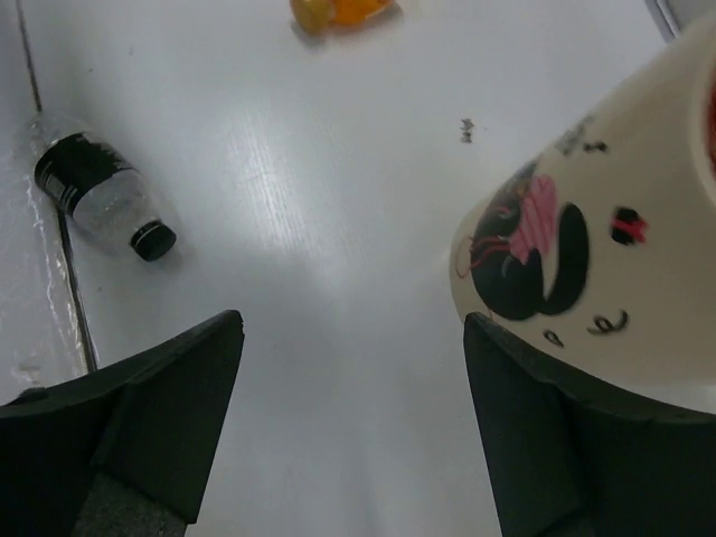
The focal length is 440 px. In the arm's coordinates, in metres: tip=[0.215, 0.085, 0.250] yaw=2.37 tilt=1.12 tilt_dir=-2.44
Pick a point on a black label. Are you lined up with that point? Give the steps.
Black label: pixel (78, 162)
Spot straight below the gripper: (306, 353)
Error right in the image: about -0.178 m
Error up in the image: about 0.134 m
Image right, in the arm's axes = (cos(yaw), sin(yaw)) = (cos(2.37), sin(2.37)) = (-0.717, 0.697)
Image up, in the arm's axes = (-sin(yaw), cos(yaw)) = (-0.697, -0.717)
Move = error right * image right + error up * image up = -0.178 * (-0.717, 0.697) + 0.134 * (-0.697, -0.717) = (0.034, -0.220) m
Goal = tip + move = (0.215, 0.085) + (0.034, -0.220) = (0.249, -0.135) m
Length of the move = sqrt(0.034^2 + (-0.220)^2) = 0.223 m
Lined up (within 0.02 m)? 0.223 >= 0.02, so no
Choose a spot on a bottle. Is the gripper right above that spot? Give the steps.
Bottle: pixel (93, 185)
Spot straight below the gripper: (306, 353)
Error right in the image: about -0.167 m
Error up in the image: about 0.119 m
Image right, in the arm's axes = (cos(yaw), sin(yaw)) = (cos(2.37), sin(2.37)) = (-0.717, 0.697)
Image up, in the arm's axes = (-sin(yaw), cos(yaw)) = (-0.697, -0.717)
Move = error right * image right + error up * image up = -0.167 * (-0.717, 0.697) + 0.119 * (-0.697, -0.717) = (0.037, -0.202) m
Goal = tip + move = (0.215, 0.085) + (0.037, -0.202) = (0.252, -0.117) m
Length of the move = sqrt(0.037^2 + (-0.202)^2) = 0.205 m
Lined up (within 0.02 m)? 0.205 >= 0.02, so no
